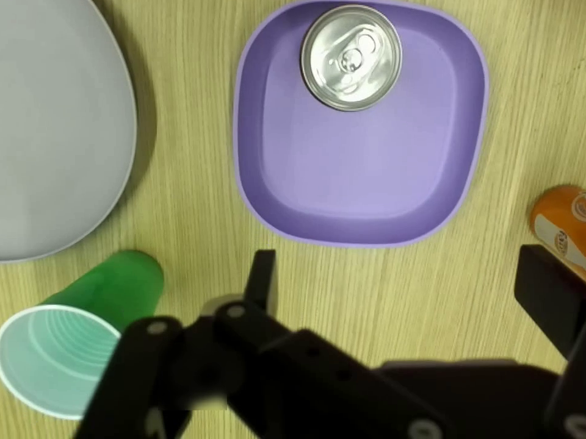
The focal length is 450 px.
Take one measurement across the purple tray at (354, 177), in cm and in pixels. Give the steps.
Actual size ≈ 18.5 cm
Opposite edges: (234, 113), (482, 131)
Apparent size = √((482 − 234)² + (131 − 113)²) = 249 px
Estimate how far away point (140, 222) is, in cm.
38.8
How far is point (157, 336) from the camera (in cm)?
10.5
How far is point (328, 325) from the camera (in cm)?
42.5
